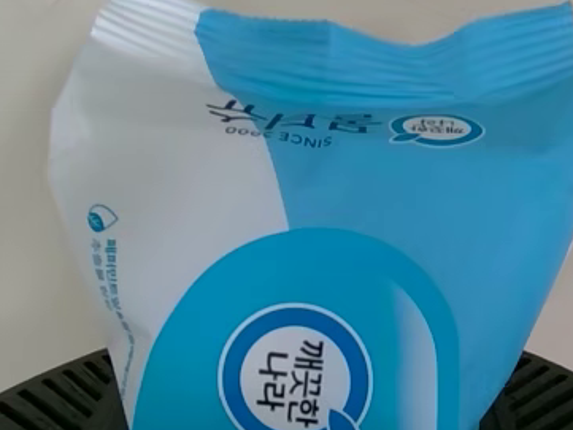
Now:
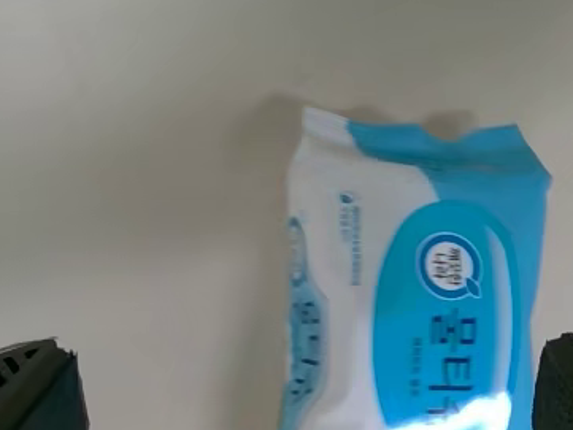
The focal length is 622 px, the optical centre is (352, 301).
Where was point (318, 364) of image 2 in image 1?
moved
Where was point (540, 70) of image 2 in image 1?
out of view
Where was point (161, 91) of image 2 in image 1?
out of view
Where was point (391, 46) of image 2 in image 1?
out of view
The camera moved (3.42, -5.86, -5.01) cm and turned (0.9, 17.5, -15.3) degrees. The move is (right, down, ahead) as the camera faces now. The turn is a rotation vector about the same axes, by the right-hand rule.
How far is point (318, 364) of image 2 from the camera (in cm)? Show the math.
Match in image 1: it moved, so can't triangulate
Depth ~ 16.8 cm
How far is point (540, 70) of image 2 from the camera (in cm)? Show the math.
Match in image 1: out of view, so can't triangulate
Depth ~ 23.3 cm
